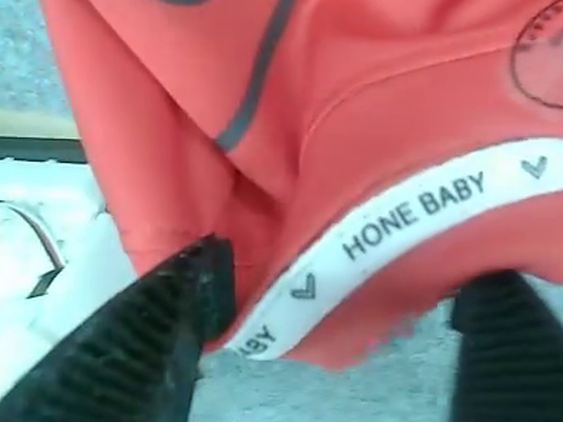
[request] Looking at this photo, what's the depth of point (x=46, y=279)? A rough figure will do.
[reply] I'd estimate 22 centimeters.
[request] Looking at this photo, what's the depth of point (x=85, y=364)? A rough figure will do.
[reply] I'd estimate 10 centimeters.
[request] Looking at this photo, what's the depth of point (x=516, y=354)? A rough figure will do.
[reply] I'd estimate 10 centimeters.
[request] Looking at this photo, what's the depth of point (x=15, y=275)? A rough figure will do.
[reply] I'd estimate 23 centimeters.
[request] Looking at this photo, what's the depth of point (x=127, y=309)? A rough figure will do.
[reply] I'd estimate 11 centimeters.
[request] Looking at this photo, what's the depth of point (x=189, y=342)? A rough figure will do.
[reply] I'd estimate 11 centimeters.
